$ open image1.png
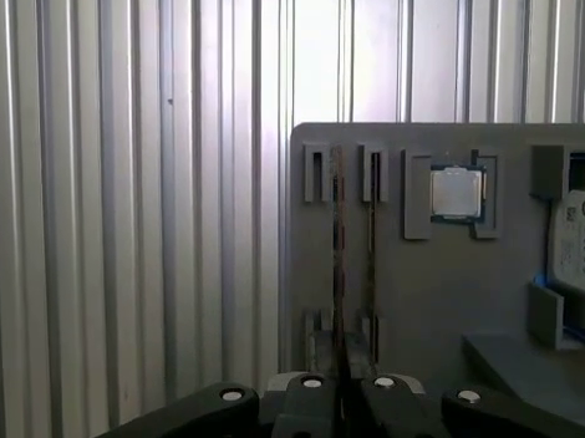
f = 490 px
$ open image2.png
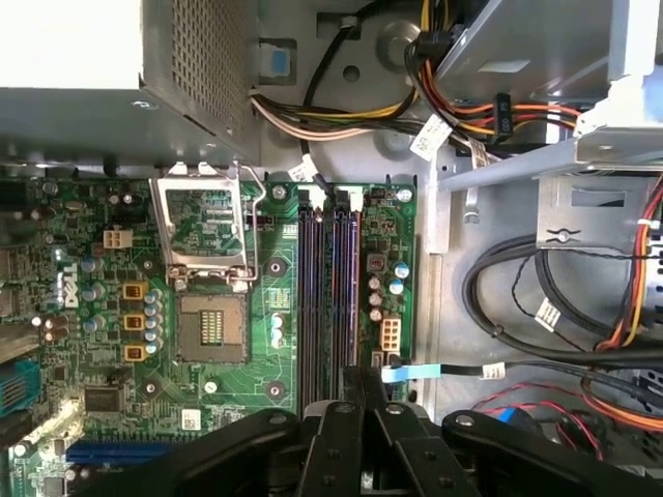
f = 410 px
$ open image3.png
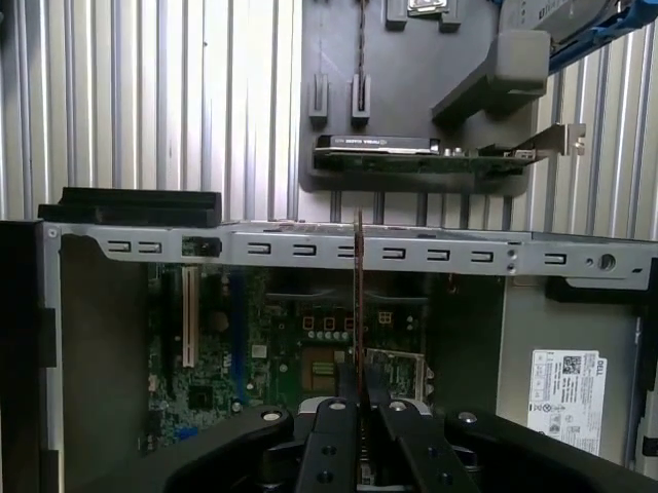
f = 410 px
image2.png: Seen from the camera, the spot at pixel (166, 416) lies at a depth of 0.248 meters.
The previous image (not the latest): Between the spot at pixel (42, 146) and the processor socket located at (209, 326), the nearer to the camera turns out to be the spot at pixel (42, 146).
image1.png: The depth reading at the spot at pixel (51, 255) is 0.333 meters.
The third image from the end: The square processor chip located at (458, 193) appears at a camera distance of 0.312 meters.
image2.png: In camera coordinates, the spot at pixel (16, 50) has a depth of 0.091 meters.
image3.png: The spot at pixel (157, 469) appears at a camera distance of 0.084 meters.
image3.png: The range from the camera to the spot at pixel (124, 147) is 0.357 meters.
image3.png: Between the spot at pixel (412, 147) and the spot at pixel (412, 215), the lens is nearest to the spot at pixel (412, 147).
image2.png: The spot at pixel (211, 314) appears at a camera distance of 0.241 meters.
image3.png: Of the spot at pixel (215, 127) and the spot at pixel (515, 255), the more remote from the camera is the spot at pixel (215, 127).
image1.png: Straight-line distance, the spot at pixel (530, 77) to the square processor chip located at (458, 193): 0.093 meters.
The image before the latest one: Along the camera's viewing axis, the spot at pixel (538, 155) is 0.120 meters out.
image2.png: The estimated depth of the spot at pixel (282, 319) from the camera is 0.238 meters.
